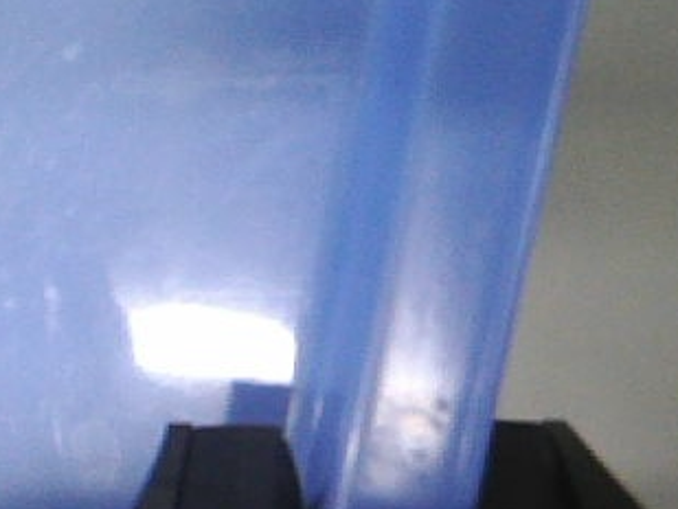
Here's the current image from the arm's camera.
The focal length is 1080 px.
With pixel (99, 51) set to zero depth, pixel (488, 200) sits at -6.1 cm.
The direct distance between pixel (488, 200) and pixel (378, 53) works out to 6.1 cm.
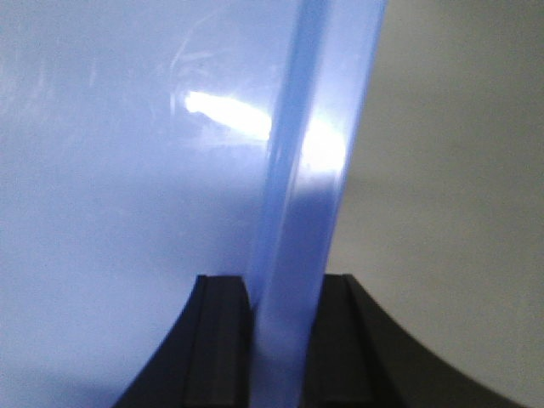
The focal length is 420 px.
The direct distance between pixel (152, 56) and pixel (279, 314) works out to 9.3 cm.
